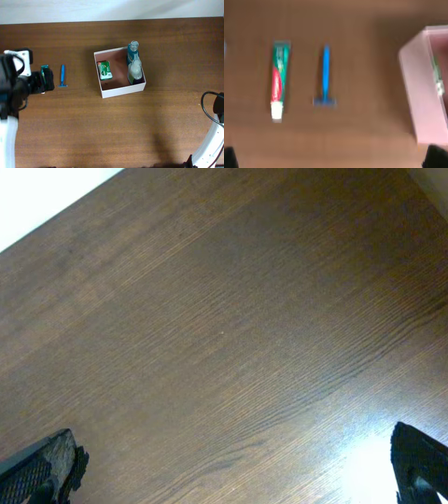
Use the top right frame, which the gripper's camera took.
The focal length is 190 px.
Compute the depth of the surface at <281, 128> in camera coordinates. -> 348 mm
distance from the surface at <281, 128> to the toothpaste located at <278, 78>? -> 92 mm
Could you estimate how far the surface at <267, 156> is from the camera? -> 333 mm
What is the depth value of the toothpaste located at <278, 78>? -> 350 mm
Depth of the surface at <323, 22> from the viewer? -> 416 mm
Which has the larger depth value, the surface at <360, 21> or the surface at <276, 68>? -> the surface at <360, 21>
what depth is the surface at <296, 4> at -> 418 mm
